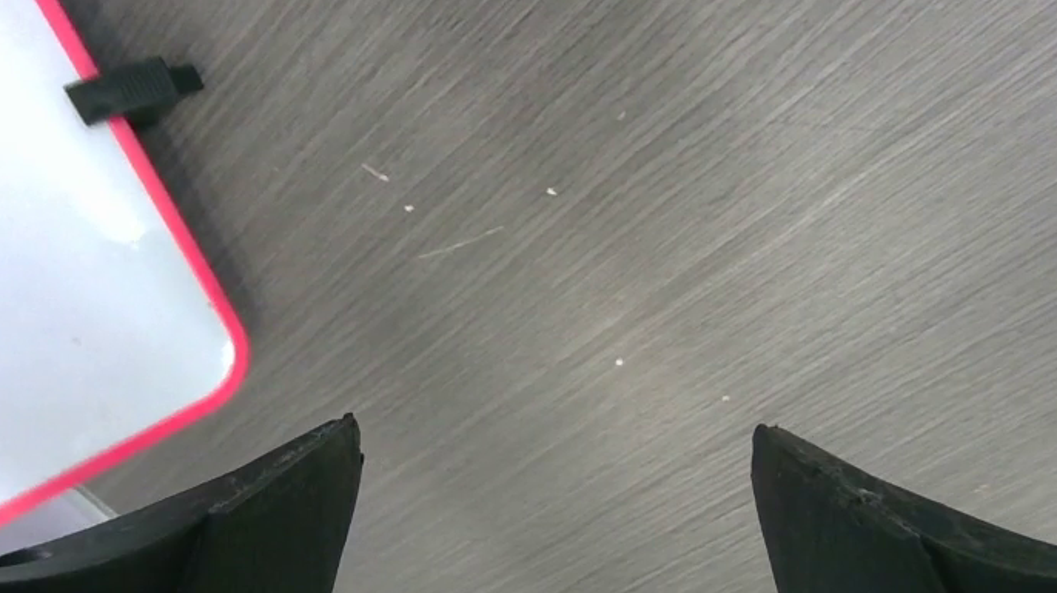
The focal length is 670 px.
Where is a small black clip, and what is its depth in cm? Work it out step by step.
Location: (136, 90)
Edges: (78, 114), (200, 73)
Span in the image = sqrt((200 - 78)**2 + (114 - 73)**2) = 129 px
Physical span ~ 4.3 cm
Depth = focal length * physical span / span in the image = 670 * 4.3 / 129 = 22.3 cm
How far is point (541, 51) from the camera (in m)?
0.225
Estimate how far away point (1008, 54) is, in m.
0.206
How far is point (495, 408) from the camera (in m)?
0.288
